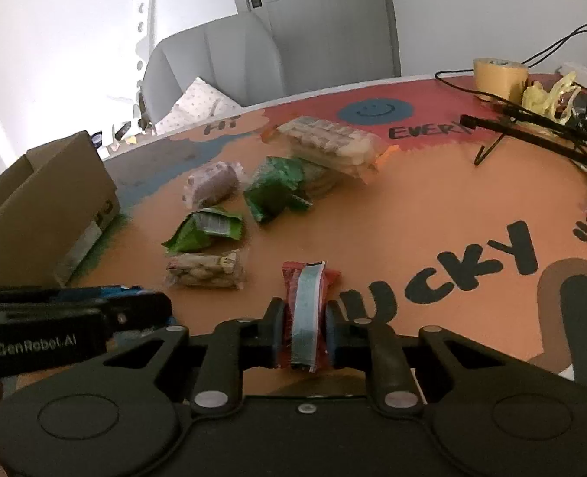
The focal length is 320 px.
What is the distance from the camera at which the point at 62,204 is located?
23.8 centimetres

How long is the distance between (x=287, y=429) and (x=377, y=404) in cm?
1.8

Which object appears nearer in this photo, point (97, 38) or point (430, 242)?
point (430, 242)

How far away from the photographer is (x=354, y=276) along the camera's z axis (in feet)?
0.638

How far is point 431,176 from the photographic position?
0.251 m

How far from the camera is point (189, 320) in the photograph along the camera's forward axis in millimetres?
195

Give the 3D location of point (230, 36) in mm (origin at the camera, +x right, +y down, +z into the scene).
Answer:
(-213, -658, 897)

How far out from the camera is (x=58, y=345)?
92 mm

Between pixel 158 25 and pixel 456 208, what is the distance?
6.388 ft

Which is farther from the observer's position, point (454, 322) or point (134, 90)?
point (134, 90)

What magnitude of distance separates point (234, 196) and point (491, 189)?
0.223m

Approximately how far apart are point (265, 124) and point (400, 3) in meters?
1.584

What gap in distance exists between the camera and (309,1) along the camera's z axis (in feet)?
4.775

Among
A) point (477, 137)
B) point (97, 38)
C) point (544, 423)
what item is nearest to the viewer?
point (544, 423)

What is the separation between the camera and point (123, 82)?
1625 mm

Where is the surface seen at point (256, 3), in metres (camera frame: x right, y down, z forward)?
(-0.220, -1.300, 1.443)

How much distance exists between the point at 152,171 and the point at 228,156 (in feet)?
0.365

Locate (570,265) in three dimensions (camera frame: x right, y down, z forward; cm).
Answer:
(17.9, 2.0, 15.2)

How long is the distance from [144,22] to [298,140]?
1836 millimetres

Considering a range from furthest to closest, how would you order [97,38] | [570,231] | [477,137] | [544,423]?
[97,38] → [477,137] → [570,231] → [544,423]

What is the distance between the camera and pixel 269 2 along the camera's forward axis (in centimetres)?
144.7

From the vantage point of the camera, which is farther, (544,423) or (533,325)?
(533,325)

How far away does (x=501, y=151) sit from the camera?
0.257 meters
